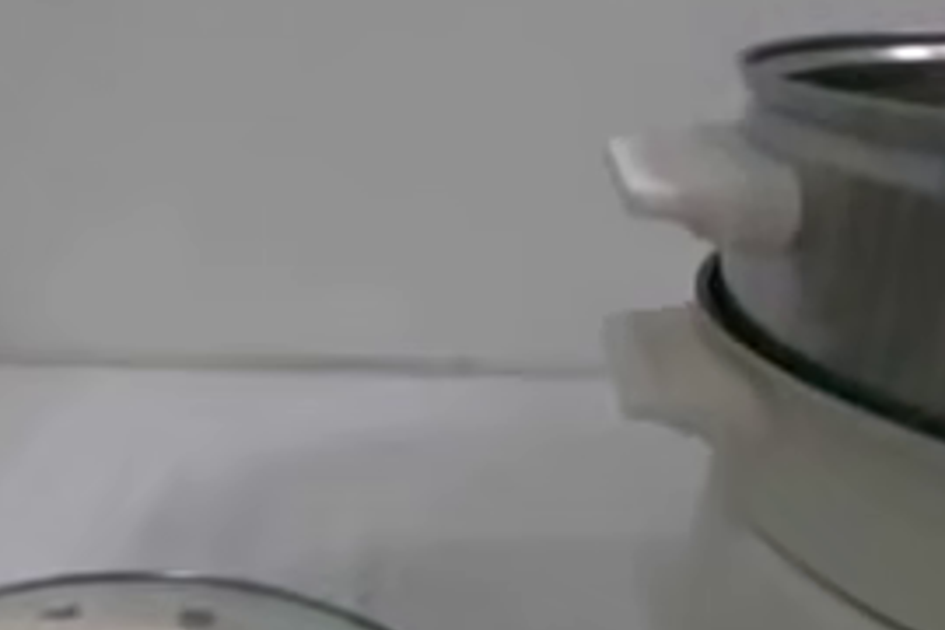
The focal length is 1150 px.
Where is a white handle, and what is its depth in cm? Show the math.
Location: (698, 180)
Edge pixels: (617, 187), (796, 187)
Apparent size = 796 - 617 = 179 px
Actual size ≈ 4.6 cm
Depth = focal length × actual size / apparent size = 1150 × 4.6 / 179 = 29.6 cm
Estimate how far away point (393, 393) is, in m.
0.680
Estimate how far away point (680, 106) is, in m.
0.639
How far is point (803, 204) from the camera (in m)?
0.295
